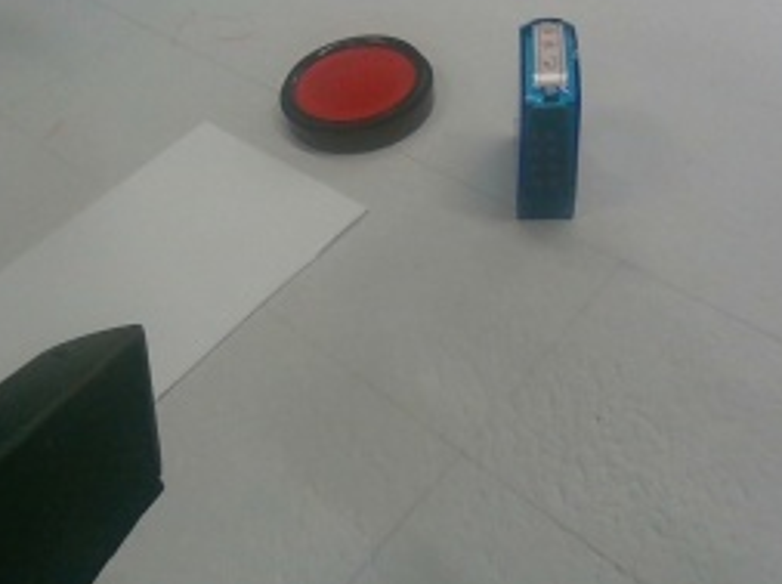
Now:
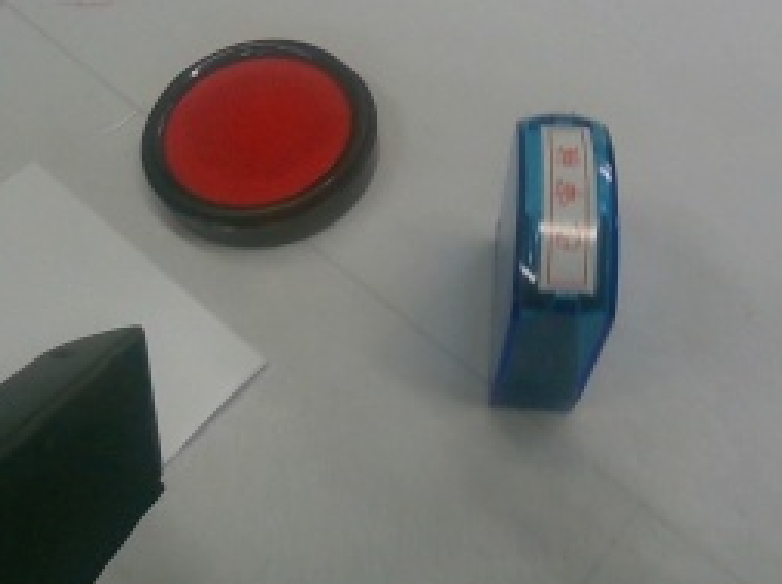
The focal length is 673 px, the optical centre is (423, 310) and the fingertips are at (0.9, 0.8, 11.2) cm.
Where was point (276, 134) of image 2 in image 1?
[368, 83]
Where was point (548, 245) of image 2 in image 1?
[540, 84]
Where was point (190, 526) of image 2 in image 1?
[323, 296]
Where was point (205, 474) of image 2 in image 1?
[332, 268]
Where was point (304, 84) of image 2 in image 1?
[384, 56]
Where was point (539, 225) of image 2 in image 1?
[534, 75]
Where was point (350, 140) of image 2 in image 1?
[416, 82]
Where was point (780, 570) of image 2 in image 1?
[718, 288]
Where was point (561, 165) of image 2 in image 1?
[545, 47]
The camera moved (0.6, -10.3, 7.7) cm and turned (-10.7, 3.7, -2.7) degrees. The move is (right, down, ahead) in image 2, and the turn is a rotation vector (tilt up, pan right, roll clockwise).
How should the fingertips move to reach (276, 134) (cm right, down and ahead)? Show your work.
In image 1: (368, 83)
Lens distortion: small
Without the rotation = (368, 83) rotated by (10.7, -3.7, 2.7) degrees = (332, -74)
Shift in y = -74 - 134 = -208 px
Pixels from centre = -74 - 310 = -384 px
Depth = (focal length * move down - pixels from centre * move ahead) / shift = (673 * (-10.3) - (-384) * 7.7) / (-208) = (-6931.9 - (-2956.8)) / (-208) = -3975.1 / (-208) = 19.1 cm
Right of the camera = (x - centre x) * depth / focal length = (276 - 423) * 19.1 / 673 = -4.2 cm
Down from the camera = (y - centre y) * depth / focal length = (134 - 310) * 19.1 / 673 = -5.0 cm
From the fingertips = (right, down, depth) - fingertips = (-4.2, -5.0, 19.1) - (0.9, 0.8, 11.2) = (-5.1, -5.8, 7.9) cm
Is that point where the fingertips would close? no
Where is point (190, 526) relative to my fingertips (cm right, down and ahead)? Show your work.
In image 1: (323, 296)
Lens distortion: small
Without the rotation = (323, 296) rotated by (10.7, -3.7, 2.7) degrees = (279, 161)
Shift in y = 161 - 526 = -365 px
Pixels from centre = 161 - 310 = -149 px
Depth = (focal length * move down - pixels from centre * move ahead) / shift = (673 * (-10.3) - (-149) * 7.7) / (-365) = (-6931.9 - (-1147.3)) / (-365) = -5784.6 / (-365) = 15.8 cm
Right of the camera = (x - centre x) * depth / focal length = (190 - 423) * 15.8 / 673 = -5.5 cm
Down from the camera = (y - centre y) * depth / focal length = (526 - 310) * 15.8 / 673 = 5.1 cm
From the fingertips = (right, down, depth) - fingertips = (-5.5, 5.1, 15.8) - (0.9, 0.8, 11.2) = (-6.4, 4.3, 4.6) cm
Is that point where the fingertips would close? no
